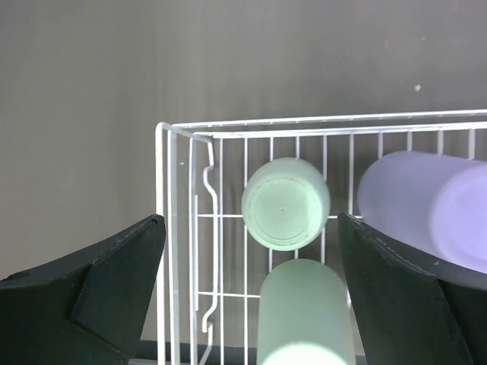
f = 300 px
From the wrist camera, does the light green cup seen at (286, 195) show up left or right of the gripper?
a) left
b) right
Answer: b
